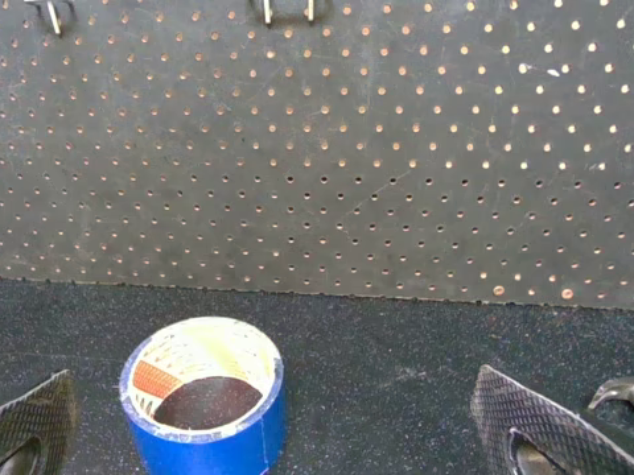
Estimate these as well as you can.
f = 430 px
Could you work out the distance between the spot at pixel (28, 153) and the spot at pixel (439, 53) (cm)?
32.3
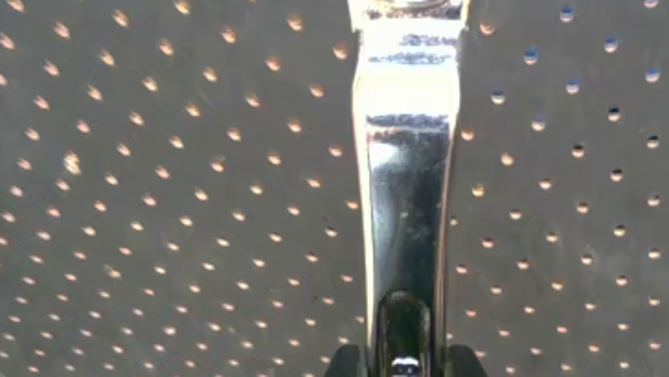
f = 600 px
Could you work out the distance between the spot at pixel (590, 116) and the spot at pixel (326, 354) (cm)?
17.6
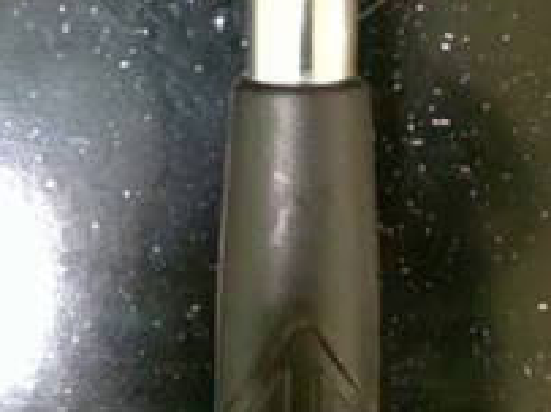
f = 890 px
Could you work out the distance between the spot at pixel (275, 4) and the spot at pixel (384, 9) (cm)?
1.3
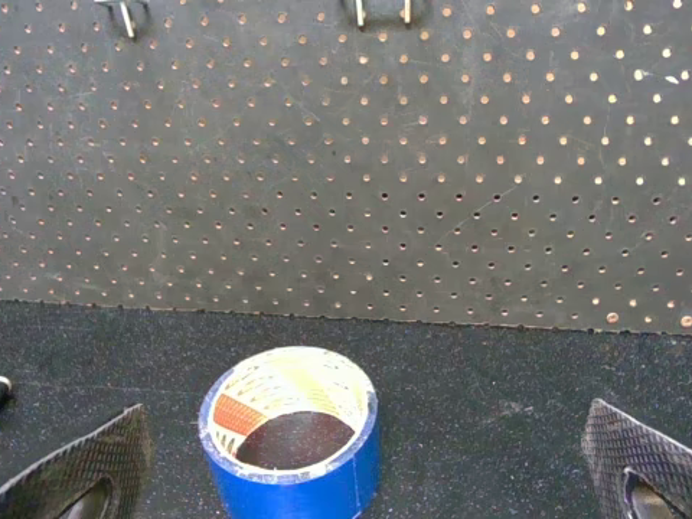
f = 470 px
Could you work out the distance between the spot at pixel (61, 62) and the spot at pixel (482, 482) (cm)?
38.3
